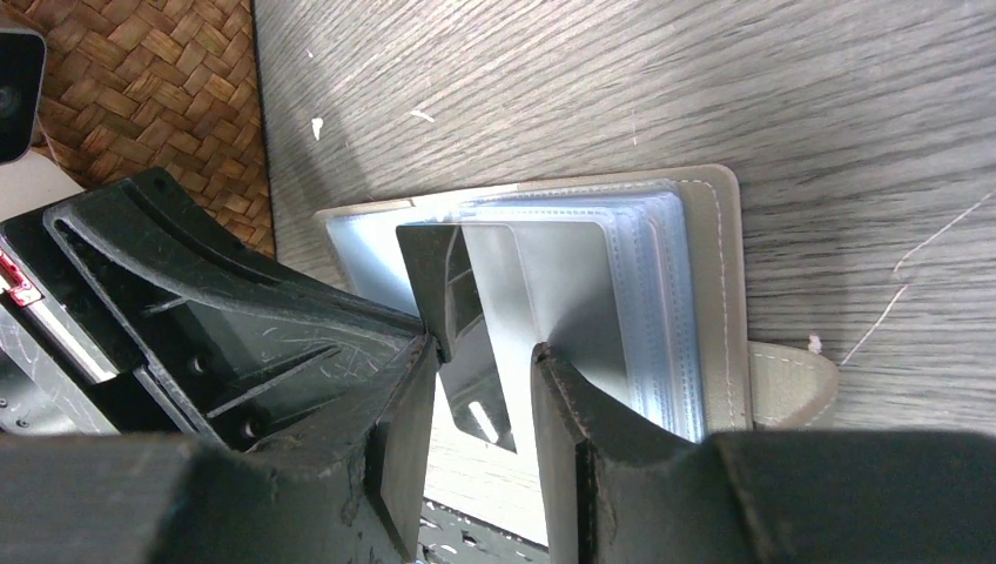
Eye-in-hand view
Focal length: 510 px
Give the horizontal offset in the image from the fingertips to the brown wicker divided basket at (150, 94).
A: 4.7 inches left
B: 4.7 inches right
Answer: A
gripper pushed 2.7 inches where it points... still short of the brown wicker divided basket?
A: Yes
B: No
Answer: A
